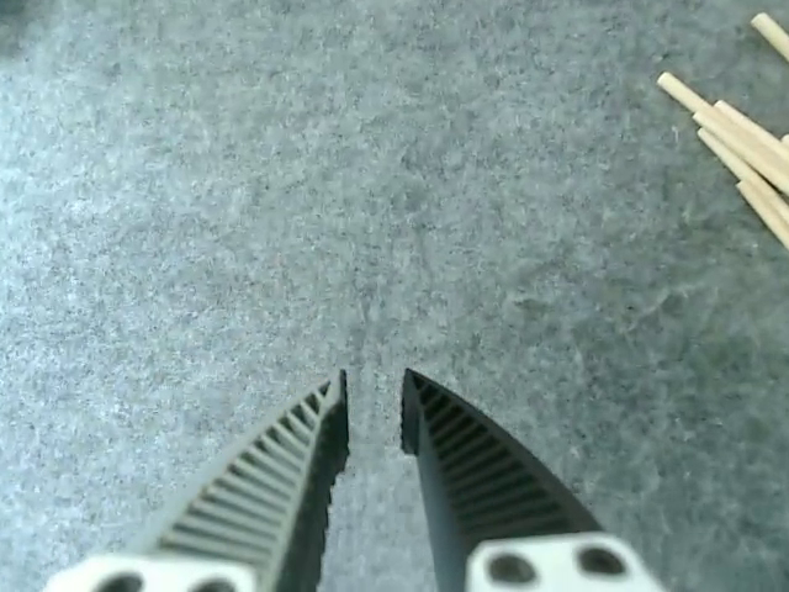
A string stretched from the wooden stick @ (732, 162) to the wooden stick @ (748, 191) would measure 1.3cm.
